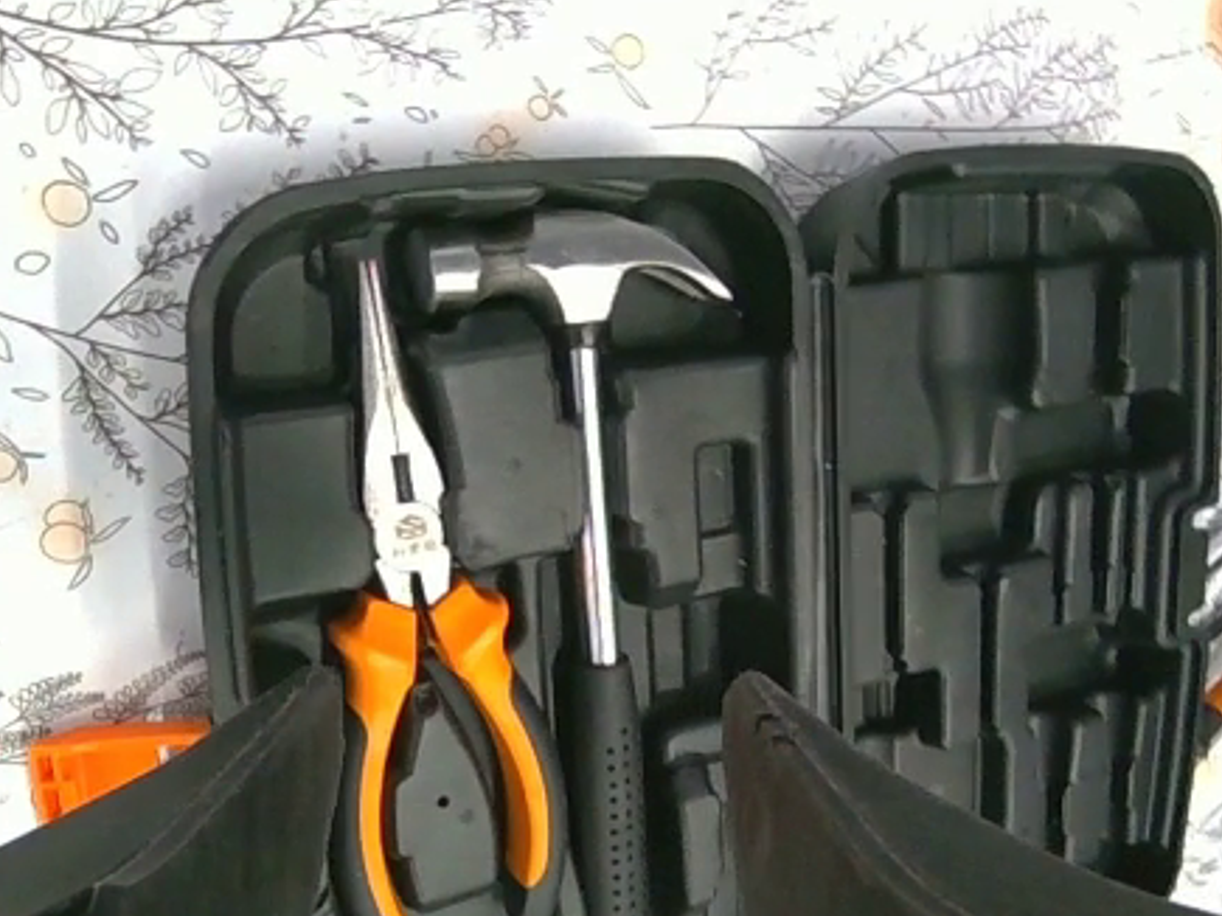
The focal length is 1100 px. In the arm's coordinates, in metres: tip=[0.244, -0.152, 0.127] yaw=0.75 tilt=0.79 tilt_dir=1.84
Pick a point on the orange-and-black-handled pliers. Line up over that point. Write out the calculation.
Orange-and-black-handled pliers: pixel (375, 636)
Where the gripper would land: (350, 565)
Offset right in the image ≈ 0.006 m
Offset up in the image ≈ -0.016 m
Image right, in the arm's axes = (cos(yaw), sin(yaw)) = (cos(0.75), sin(0.75)) = (0.732, 0.682)
Image up, in the arm's axes = (-sin(yaw), cos(yaw)) = (-0.682, 0.732)
Move = offset right * image right + offset up * image up = 0.006 * (0.732, 0.682) + (-0.016) * (-0.682, 0.732) = (0.015, -0.008) m
Target = tip + move = (0.244, -0.152) + (0.015, -0.008) = (0.259, -0.160) m
Distance to move = sqrt(0.015^2 + (-0.008)^2) = 0.017 m
Lined up to begin with (within 0.02 m)? 0.017 < 0.02, so yes
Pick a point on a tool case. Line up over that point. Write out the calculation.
Tool case: pixel (914, 473)
Where the gripper would land: (350, 565)
Offset right in the image ≈ 0.162 m
Offset up in the image ≈ 0.011 m
Image right, in the arm's axes = (cos(yaw), sin(yaw)) = (cos(0.75), sin(0.75)) = (0.732, 0.682)
Image up, in the arm's axes = (-sin(yaw), cos(yaw)) = (-0.682, 0.732)
Move = offset right * image right + offset up * image up = 0.162 * (0.732, 0.682) + 0.011 * (-0.682, 0.732) = (0.111, 0.119) m
Target = tip + move = (0.244, -0.152) + (0.111, 0.119) = (0.355, -0.033) m
Distance to move = sqrt(0.111^2 + 0.119^2) = 0.163 m
Lined up to begin with (within 0.02 m)? 0.163 >= 0.02, so no
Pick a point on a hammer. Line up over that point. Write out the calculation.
Hammer: pixel (568, 268)
Where the gripper would land: (350, 565)
Offset right in the image ≈ 0.051 m
Offset up in the image ≈ 0.062 m
Image right, in the arm's axes = (cos(yaw), sin(yaw)) = (cos(0.75), sin(0.75)) = (0.732, 0.682)
Image up, in the arm's axes = (-sin(yaw), cos(yaw)) = (-0.682, 0.732)
Move = offset right * image right + offset up * image up = 0.051 * (0.732, 0.682) + 0.062 * (-0.682, 0.732) = (-0.005, 0.080) m
Target = tip + move = (0.244, -0.152) + (-0.005, 0.080) = (0.239, -0.072) m
Distance to move = sqrt((-0.005)^2 + 0.080^2) = 0.080 m
Lined up to begin with (within 0.02 m)? 0.080 >= 0.02, so no
